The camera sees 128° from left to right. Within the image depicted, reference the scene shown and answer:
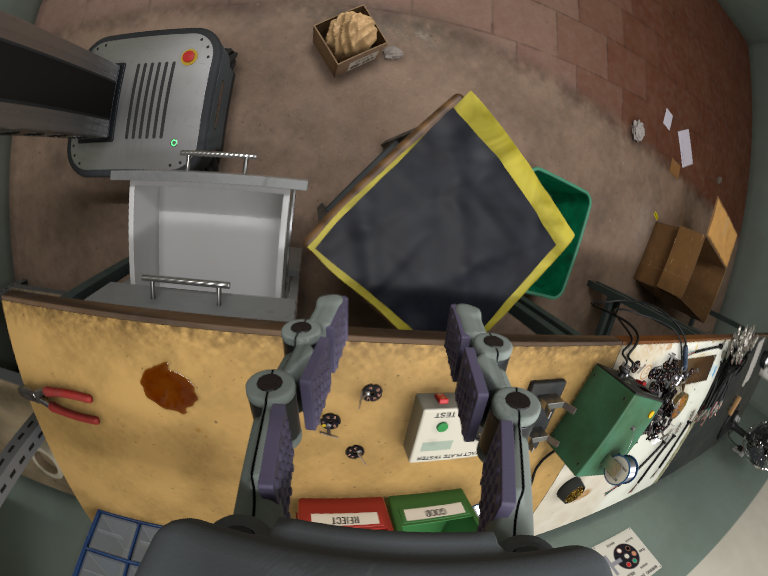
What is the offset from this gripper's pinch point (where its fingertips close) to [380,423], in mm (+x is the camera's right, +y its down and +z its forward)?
(-10, 166, 315)

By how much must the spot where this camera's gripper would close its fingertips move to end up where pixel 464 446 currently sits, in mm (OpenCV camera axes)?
(111, 206, 311)

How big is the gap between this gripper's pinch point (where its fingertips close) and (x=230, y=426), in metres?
0.38

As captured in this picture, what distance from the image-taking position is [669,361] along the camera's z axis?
1.892 feet

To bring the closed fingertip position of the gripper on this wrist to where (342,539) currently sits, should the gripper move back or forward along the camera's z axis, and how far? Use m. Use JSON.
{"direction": "back", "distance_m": 0.093}

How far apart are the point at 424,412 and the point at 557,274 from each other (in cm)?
98.8

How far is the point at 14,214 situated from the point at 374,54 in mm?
1526

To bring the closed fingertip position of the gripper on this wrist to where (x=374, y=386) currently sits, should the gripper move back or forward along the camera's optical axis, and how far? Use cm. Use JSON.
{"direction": "forward", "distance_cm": 28.7}

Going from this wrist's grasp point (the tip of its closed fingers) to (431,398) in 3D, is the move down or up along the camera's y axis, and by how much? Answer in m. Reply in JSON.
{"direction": "down", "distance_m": 0.124}

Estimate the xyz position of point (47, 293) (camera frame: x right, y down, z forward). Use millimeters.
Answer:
(-1247, 20, 837)

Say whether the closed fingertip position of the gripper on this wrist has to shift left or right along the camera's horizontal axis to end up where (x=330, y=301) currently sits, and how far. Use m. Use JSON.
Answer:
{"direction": "left", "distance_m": 0.027}

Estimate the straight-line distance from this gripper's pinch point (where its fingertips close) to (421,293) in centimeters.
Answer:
44.7

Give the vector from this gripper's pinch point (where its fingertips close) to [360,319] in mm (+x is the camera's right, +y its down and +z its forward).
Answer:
(-90, 91, 1092)

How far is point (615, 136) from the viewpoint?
3.942 ft

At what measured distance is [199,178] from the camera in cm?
52.9

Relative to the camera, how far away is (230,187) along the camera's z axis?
1.882 feet

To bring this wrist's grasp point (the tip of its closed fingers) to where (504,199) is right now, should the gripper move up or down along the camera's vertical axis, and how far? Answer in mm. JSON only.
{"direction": "up", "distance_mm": 176}

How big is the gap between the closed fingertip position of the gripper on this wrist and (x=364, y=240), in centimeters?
40.4

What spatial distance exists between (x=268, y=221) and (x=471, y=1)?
1083 millimetres

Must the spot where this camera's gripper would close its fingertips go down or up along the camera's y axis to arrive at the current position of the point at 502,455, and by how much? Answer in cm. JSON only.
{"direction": "down", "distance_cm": 1.8}
